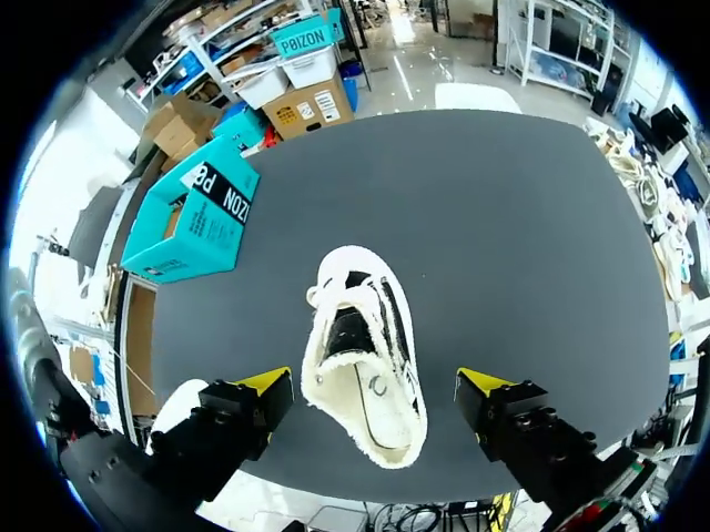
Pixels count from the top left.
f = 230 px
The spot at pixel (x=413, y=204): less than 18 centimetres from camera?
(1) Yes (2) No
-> 2
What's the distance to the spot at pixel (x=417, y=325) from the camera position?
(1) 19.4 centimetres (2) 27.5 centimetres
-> 2
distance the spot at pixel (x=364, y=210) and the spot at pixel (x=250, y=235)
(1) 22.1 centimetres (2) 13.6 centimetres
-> 1
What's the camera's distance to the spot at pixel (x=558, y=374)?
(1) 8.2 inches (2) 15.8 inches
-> 1
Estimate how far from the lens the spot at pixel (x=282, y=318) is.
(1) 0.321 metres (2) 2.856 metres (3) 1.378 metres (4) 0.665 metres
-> 1
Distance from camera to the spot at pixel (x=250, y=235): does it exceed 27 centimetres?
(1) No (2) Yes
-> 2
